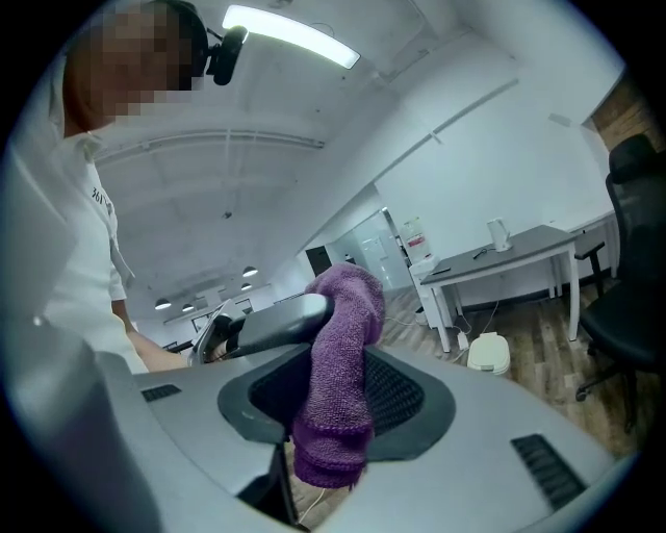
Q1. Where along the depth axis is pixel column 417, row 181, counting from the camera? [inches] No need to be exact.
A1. Its depth is about 65 in.

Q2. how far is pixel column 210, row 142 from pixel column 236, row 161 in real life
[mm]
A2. ~780 mm

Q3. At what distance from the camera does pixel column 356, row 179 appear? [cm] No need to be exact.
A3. It's 228 cm away.

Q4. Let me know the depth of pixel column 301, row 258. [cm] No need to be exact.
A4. Roughly 489 cm.

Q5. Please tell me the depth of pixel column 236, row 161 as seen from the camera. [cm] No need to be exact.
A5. 226 cm or so.

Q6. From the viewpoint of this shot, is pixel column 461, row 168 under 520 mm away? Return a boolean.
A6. False

